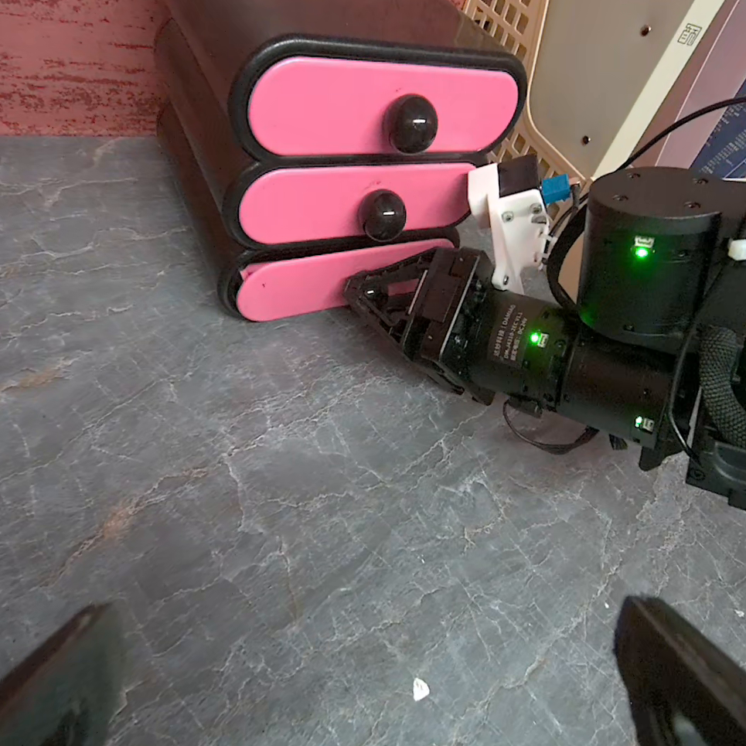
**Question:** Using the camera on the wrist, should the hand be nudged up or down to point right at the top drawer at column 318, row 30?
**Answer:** Up

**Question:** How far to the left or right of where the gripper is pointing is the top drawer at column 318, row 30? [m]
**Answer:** Left 0.03 m

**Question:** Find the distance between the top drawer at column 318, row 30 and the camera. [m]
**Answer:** 0.26 m

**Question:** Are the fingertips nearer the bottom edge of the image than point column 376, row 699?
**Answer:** No

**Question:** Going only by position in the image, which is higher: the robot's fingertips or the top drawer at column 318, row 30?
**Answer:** The top drawer at column 318, row 30

